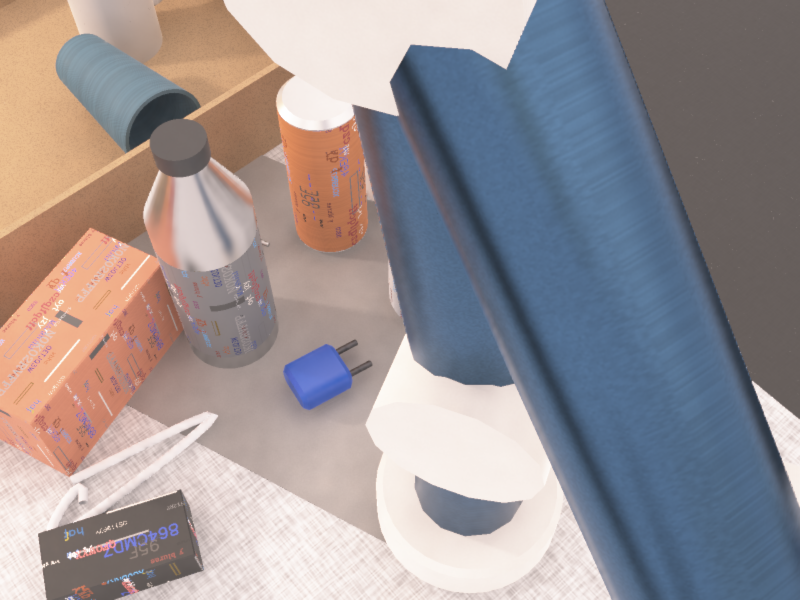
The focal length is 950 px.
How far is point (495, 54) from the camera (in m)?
0.228
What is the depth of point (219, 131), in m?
0.692
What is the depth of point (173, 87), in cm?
68.0
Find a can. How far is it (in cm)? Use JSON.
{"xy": [323, 167], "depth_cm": 61.0}
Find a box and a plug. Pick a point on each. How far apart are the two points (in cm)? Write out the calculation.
Box: at (82, 349), depth ≈ 55.9 cm
Plug: at (321, 375), depth ≈ 61.0 cm
Offset in the image plane ≈ 13.8 cm
Depth offset = 61.0 − 55.9 = 5.1 cm
Total distance = √(offset in the image plane² + depth offset²) = √(13.8² + 5.1²) = 14.7 cm
